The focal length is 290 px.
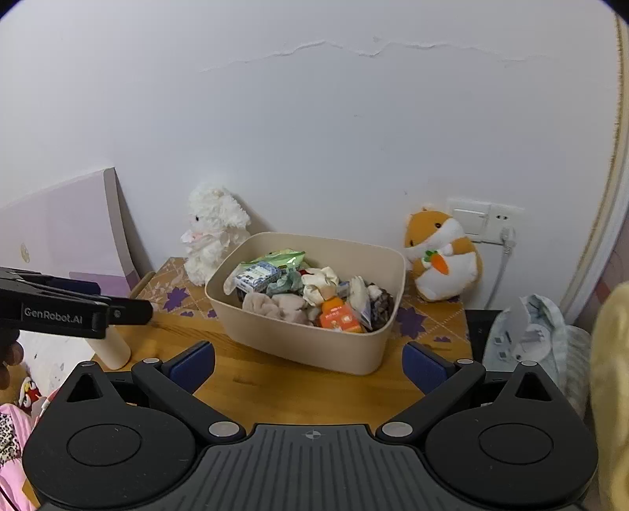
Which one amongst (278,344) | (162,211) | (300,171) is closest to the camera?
(278,344)

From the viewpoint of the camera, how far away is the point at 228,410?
1.295 ft

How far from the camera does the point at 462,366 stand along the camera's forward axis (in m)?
0.086

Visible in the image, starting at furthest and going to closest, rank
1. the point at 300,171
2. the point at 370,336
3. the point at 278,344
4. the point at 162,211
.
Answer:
the point at 162,211 > the point at 300,171 > the point at 278,344 > the point at 370,336

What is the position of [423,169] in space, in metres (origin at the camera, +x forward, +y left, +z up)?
(0.467, -0.198, 0.188)

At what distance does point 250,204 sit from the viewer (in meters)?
0.592

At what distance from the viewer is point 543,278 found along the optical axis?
1.726 feet

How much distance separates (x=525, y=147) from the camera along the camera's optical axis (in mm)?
382

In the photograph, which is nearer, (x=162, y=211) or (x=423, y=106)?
(x=423, y=106)

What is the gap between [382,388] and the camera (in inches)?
15.74

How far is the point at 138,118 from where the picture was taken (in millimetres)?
500

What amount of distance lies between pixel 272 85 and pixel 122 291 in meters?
0.666

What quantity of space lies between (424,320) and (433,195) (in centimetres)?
22.8

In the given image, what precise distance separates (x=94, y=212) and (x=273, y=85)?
0.566 metres

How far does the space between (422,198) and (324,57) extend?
304 mm

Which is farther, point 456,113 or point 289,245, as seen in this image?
point 289,245

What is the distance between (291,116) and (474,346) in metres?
0.547

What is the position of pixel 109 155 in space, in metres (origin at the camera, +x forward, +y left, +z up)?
(0.571, 0.509, 0.305)

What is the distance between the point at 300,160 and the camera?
510 mm

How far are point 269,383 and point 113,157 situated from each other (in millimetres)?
648

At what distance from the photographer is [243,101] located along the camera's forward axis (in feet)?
1.488

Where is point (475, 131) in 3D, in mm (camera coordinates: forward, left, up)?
(398, -279, 245)

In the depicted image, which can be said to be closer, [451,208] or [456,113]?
[456,113]
